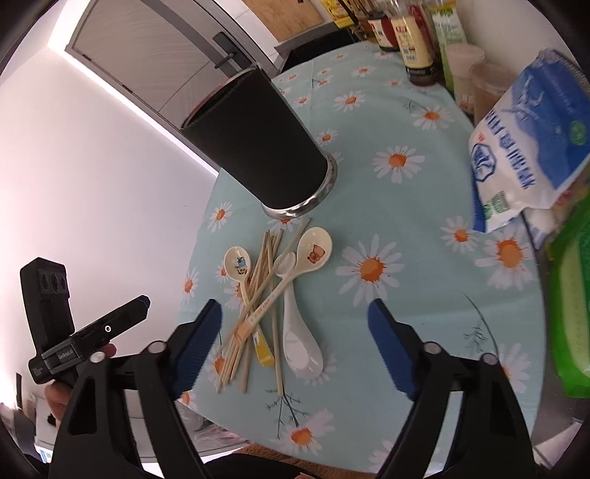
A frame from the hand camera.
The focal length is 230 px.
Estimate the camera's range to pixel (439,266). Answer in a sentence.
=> Pixel (439,266) sits 0.164 m from the camera.
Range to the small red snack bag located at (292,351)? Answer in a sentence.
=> I can't see the small red snack bag here.
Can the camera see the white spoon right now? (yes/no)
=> yes
